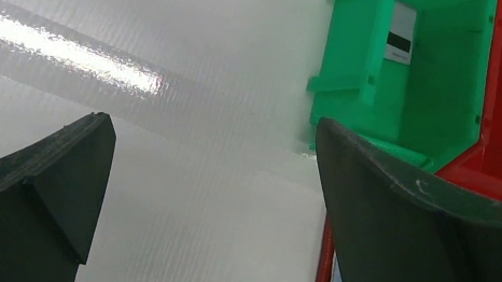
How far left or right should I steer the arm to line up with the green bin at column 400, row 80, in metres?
0.180 metres to the right.
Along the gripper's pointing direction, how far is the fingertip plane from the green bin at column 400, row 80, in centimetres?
Approx. 17.9 centimetres.
